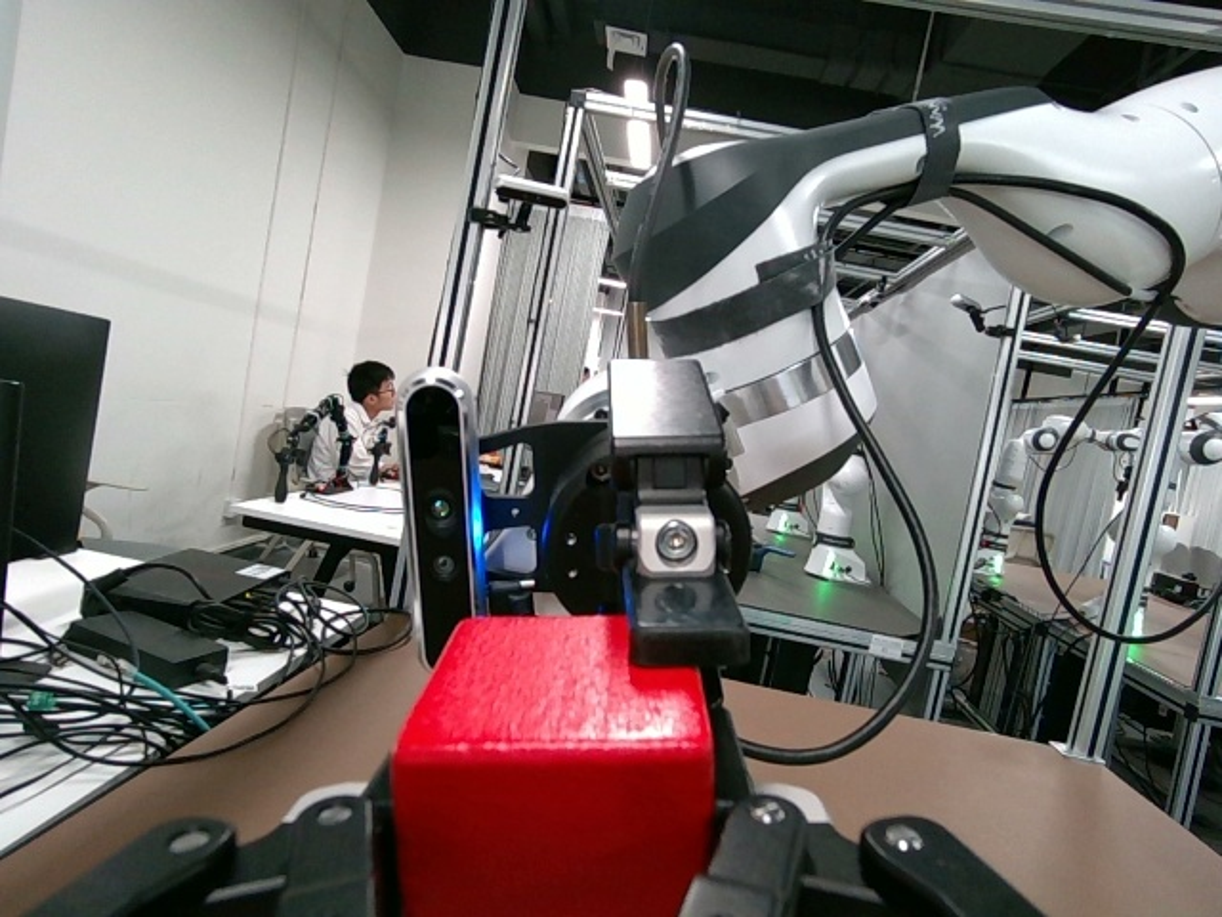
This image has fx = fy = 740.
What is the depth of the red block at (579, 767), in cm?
11.4
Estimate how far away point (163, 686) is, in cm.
87.1
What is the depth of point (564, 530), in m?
0.228
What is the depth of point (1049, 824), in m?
0.943
